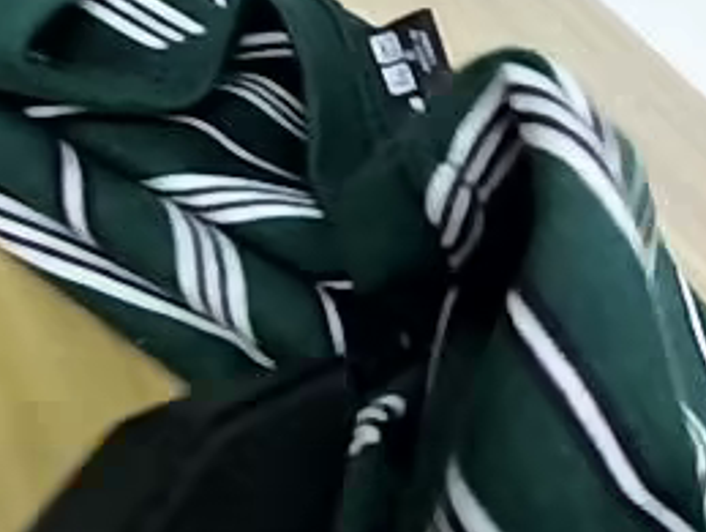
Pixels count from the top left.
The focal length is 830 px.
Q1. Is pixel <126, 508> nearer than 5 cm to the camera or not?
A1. no

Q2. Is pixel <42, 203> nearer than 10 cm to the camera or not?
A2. no

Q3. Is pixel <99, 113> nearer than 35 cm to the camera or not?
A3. yes

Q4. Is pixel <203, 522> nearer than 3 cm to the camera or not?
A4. no

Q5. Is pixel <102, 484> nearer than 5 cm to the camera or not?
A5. no

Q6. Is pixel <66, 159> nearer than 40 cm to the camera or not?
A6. yes

